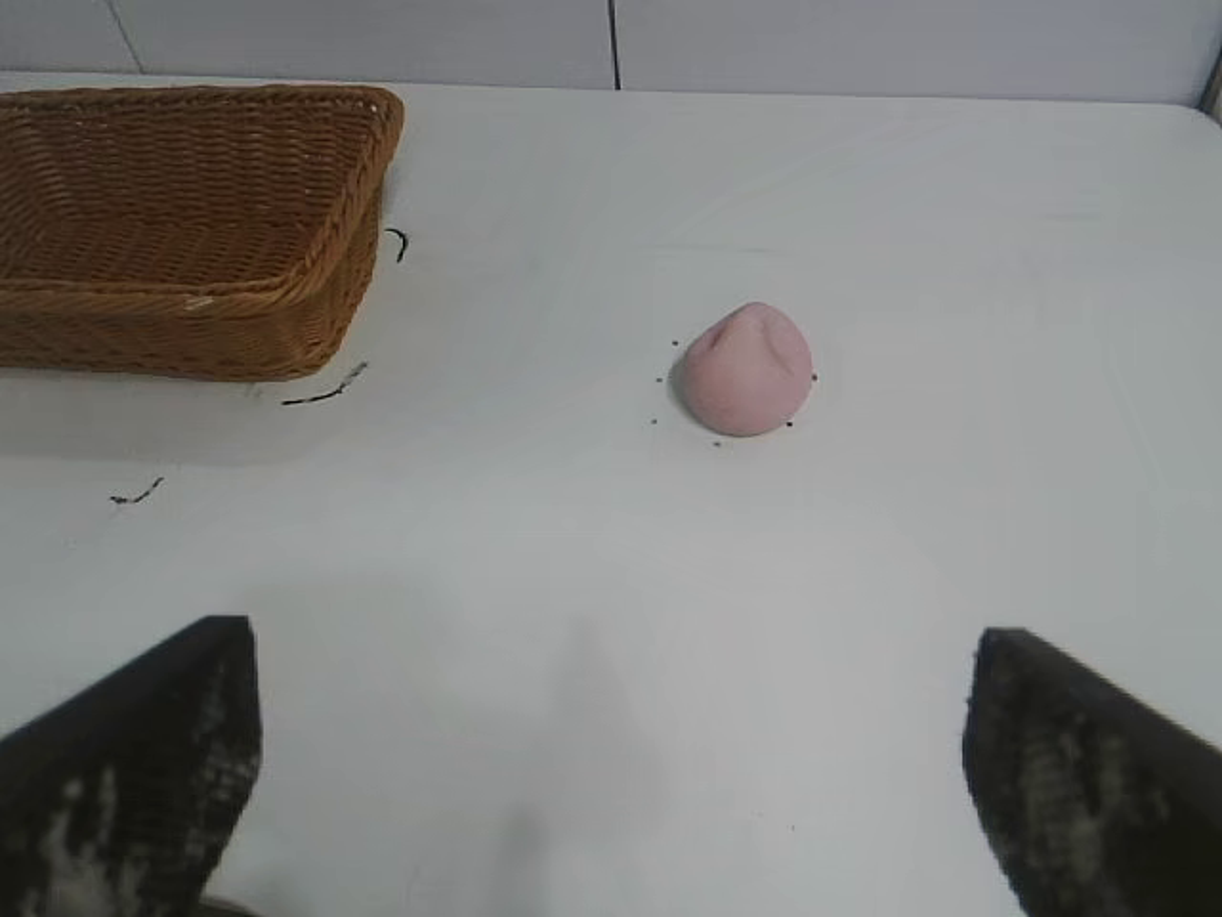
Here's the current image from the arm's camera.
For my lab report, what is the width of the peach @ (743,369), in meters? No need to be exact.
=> 0.07 meters, roughly.
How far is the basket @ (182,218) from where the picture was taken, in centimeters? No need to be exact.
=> I'd say 61 centimeters.
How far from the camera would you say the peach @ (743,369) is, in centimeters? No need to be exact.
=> It's 45 centimeters away.
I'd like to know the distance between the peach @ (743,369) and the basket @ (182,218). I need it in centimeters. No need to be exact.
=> ~38 centimeters
